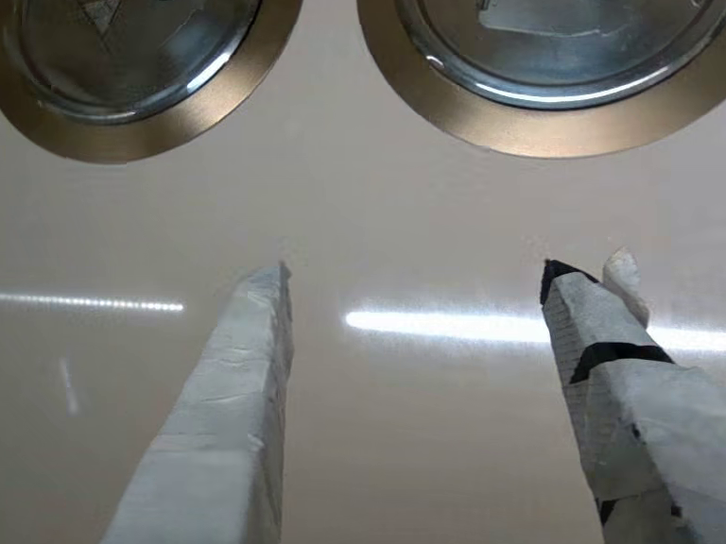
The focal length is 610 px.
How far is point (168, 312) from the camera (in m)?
0.478
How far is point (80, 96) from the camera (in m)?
0.525
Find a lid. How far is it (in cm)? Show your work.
Position in the image: (551, 36)
Opposite edges: (410, 36), (713, 36)
Size in pixels = 713 - 410 = 303 px
Real size ≈ 21.0 cm
Depth = focal length × real size / size in pixels = 610 × 21.0 / 303 = 42.3 cm
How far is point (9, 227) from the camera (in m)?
0.530
